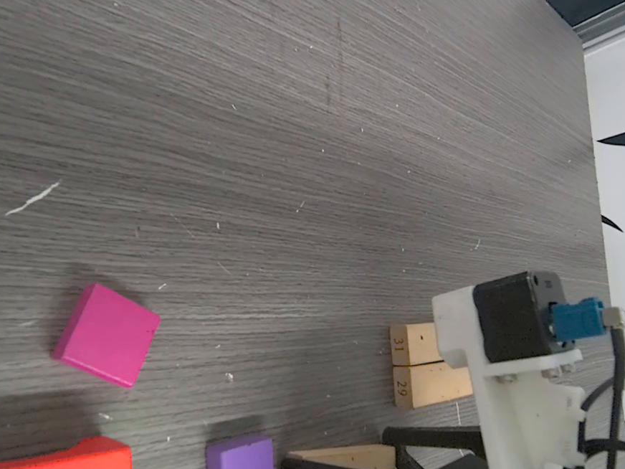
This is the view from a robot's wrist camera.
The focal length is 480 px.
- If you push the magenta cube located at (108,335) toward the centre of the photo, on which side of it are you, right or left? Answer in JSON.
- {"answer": "left"}
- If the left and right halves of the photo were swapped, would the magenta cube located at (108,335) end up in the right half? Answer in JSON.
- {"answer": "yes"}
